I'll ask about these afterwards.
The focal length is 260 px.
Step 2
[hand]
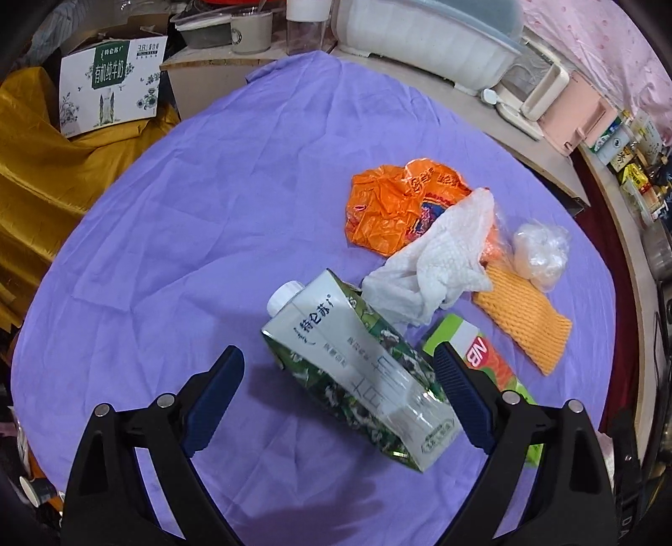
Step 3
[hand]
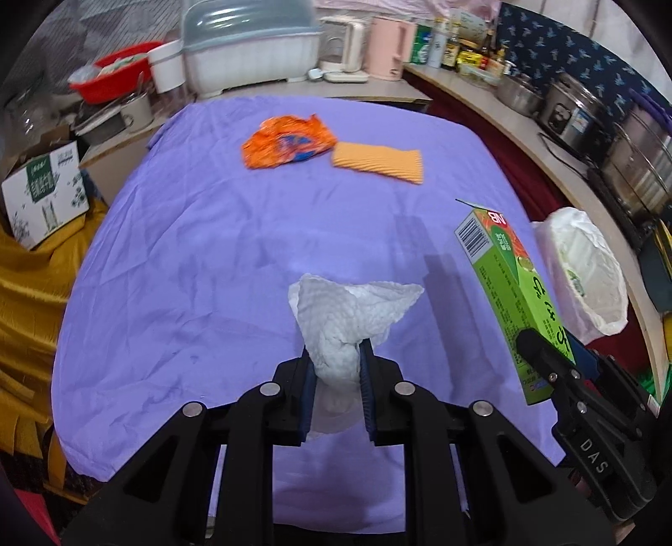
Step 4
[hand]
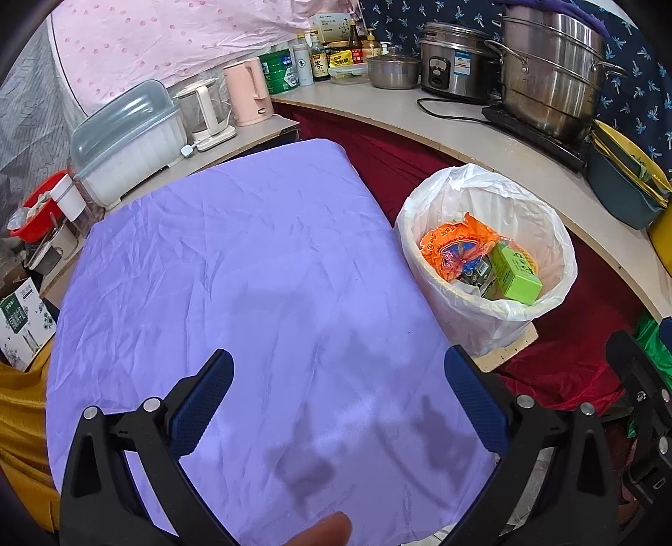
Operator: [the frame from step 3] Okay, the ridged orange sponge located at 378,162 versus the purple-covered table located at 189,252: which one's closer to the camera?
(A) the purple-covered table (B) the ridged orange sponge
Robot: A
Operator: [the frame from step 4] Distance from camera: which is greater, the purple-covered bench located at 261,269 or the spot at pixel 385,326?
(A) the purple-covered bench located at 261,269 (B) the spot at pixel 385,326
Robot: A
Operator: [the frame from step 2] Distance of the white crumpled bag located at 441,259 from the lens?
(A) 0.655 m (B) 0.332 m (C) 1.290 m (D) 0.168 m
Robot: D
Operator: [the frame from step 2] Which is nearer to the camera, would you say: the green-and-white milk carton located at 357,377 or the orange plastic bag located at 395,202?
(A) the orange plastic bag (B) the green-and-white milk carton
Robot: B
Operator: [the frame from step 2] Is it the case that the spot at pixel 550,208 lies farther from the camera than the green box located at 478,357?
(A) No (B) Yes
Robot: B
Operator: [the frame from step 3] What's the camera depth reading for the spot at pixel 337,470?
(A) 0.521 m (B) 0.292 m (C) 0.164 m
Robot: C
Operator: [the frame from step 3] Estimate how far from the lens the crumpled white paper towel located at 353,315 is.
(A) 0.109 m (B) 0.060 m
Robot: A
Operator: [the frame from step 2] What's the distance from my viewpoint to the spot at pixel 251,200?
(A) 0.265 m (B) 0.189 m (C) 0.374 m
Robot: B
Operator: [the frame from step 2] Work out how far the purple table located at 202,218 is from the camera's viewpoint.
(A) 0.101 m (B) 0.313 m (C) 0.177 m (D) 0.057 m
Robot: C
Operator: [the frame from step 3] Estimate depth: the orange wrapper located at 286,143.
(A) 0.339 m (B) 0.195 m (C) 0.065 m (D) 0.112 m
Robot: A
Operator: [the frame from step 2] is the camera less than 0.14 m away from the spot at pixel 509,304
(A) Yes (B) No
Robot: B
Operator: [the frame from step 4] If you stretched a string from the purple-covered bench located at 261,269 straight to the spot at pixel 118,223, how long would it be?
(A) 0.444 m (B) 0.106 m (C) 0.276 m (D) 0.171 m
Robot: A
